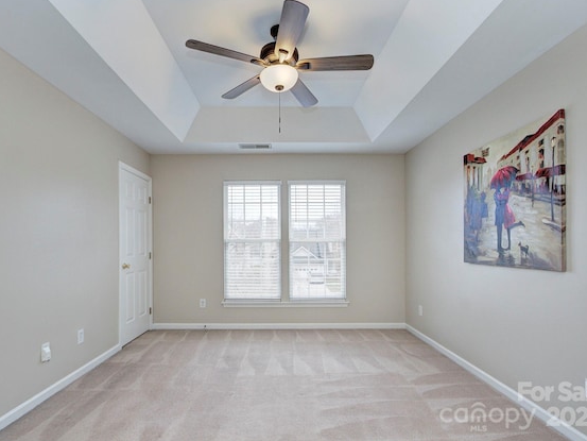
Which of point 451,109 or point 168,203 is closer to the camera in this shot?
point 451,109

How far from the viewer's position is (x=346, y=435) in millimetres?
2325

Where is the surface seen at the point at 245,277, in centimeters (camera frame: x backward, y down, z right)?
(-496, 79, -66)

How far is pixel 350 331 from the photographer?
4.84 metres

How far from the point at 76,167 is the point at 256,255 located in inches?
98.1

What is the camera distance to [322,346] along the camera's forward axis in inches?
163

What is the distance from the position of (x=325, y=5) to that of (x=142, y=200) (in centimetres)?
329

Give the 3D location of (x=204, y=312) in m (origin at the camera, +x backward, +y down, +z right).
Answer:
(-4.91, 1.27, -1.23)

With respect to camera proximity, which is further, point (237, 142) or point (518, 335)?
point (237, 142)

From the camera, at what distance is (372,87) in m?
3.65

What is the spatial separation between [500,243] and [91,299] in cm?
367

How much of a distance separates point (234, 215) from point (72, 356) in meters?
2.52

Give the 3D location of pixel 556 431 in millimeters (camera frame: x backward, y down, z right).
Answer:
(-2337, 1354, 1686)

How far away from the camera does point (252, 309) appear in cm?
492

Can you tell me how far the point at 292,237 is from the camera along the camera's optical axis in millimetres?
4994

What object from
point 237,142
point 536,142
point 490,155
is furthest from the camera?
point 237,142

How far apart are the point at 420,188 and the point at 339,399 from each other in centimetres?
275

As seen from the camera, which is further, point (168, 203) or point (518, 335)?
point (168, 203)

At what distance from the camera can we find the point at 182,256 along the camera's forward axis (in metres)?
4.95

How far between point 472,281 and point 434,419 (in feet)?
4.36

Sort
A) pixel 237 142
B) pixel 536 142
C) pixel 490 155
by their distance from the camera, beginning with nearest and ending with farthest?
pixel 536 142 → pixel 490 155 → pixel 237 142

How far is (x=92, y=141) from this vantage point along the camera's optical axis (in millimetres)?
3434

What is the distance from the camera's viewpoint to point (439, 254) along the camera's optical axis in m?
3.98
